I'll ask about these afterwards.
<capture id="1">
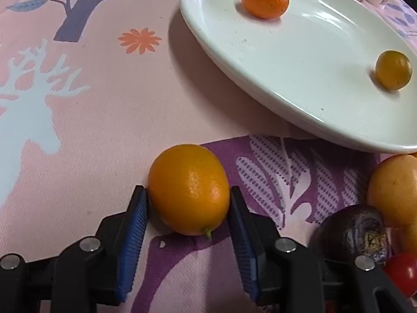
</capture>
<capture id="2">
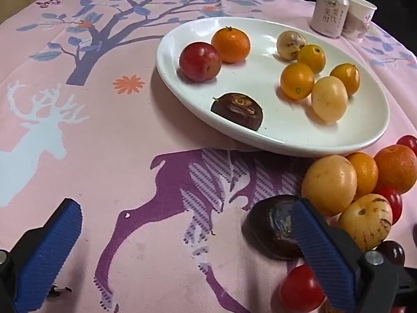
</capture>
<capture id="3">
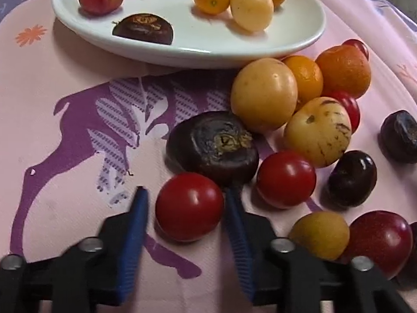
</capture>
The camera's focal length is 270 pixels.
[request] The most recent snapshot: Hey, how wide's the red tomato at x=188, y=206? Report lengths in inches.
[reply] Approx. 1.2 in.
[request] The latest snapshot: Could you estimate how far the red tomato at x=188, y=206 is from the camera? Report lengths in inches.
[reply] Approx. 4.2 in.
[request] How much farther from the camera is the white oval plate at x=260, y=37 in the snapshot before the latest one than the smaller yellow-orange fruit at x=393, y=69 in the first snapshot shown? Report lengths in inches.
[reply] 6.8 in.
